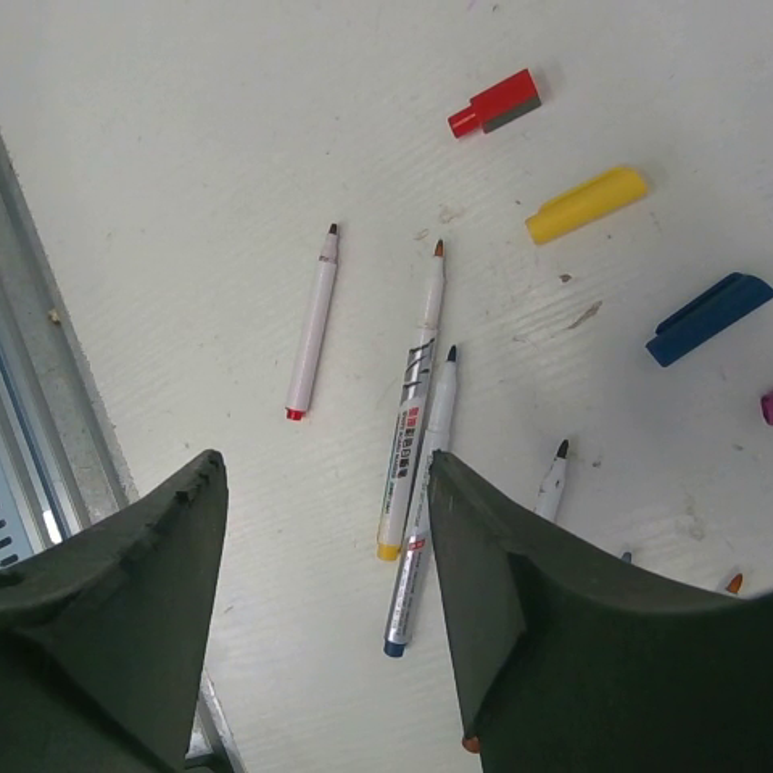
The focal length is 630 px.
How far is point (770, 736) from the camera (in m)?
0.039
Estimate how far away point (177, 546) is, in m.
0.101
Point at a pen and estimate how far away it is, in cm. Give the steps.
Position in the image: (413, 570)
Edges: (395, 655), (456, 347)
Apparent span = sqrt((456 - 395)^2 + (655 - 347)^2) = 314 px
Real span: about 13.5 cm
Depth = focal length * real span / apparent span = 630 * 13.5 / 314 = 27.1 cm
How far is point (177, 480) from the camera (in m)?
0.120
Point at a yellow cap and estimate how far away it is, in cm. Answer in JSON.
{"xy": [619, 186], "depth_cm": 22.3}
